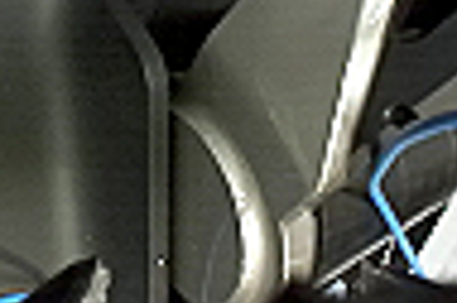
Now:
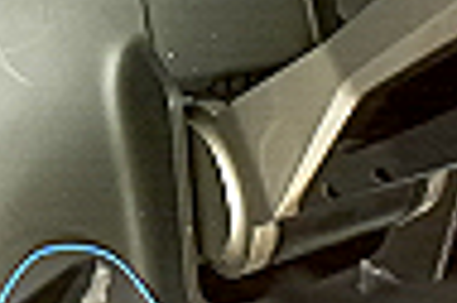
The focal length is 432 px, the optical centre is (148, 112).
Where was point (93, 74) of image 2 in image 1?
[14, 20]
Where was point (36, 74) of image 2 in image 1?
out of view
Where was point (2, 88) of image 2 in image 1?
out of view
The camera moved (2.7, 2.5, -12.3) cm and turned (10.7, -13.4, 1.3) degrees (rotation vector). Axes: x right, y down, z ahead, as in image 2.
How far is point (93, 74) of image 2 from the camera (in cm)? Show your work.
Match in image 1: (14, 20)
Lens distortion: small
With the camera's turn undone = (14, 20) rotated by (-10.7, 13.4, -1.3) degrees = (120, 106)
Shift in y = 106 − 74 = 32 px
Pixels from centre = 106 − 112 = -6 px
Depth = (focal length × move down − pixels from centre × move ahead) ÷ shift = (432 × 2.5 − (-6) × (-12.3)) ÷ 32 = (1080 − 73.8) ÷ 32 = 1006.2 ÷ 32 = 31.4 cm
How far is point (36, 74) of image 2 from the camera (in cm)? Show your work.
Match in image 1: out of view, so can't triangulate
Depth ≈ 30.7 cm
